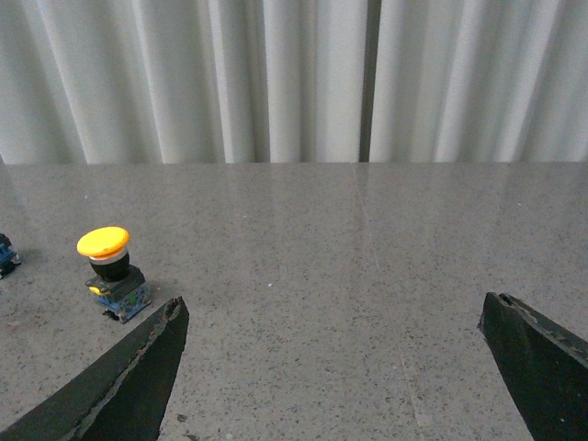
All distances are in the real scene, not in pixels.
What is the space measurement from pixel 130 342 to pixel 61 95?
2.355ft

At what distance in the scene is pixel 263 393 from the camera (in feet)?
0.83

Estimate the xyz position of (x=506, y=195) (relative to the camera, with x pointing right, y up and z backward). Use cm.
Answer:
(30.7, 4.3, -52.6)

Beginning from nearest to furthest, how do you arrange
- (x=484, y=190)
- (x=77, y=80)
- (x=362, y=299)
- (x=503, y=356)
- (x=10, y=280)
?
(x=503, y=356) → (x=362, y=299) → (x=10, y=280) → (x=484, y=190) → (x=77, y=80)

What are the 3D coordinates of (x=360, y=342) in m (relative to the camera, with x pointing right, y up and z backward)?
(0.053, -0.094, -0.293)

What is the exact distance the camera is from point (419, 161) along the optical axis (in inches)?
27.00

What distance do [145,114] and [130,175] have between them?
0.430ft

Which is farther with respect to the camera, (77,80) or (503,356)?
(77,80)

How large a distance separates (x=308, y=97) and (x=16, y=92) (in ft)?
1.64

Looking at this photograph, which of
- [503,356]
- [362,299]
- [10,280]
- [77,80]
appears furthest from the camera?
[77,80]

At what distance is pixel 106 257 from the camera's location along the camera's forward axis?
0.28m

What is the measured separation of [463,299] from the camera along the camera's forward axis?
0.34 meters

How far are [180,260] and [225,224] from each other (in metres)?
0.09

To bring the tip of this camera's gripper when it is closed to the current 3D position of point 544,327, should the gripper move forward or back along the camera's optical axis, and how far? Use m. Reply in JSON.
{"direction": "back", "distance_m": 0.020}

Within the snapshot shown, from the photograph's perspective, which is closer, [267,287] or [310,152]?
[267,287]

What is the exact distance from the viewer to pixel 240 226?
0.46 m

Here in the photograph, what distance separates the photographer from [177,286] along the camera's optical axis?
35.7cm

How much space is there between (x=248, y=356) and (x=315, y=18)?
52.4cm

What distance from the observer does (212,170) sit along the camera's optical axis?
0.62m

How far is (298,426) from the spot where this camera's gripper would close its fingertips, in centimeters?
17.1

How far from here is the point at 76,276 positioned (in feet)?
1.23

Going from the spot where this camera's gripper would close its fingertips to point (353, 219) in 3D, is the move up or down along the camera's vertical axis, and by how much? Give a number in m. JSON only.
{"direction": "up", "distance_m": 0.030}

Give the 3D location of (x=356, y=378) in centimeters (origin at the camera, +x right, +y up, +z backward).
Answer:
(4.5, -11.1, -26.4)

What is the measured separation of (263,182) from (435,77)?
34.2 centimetres

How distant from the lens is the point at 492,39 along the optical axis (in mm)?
577

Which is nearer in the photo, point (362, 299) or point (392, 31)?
point (362, 299)

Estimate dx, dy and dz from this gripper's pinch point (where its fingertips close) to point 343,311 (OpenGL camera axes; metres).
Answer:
(0.035, -0.055, -0.223)
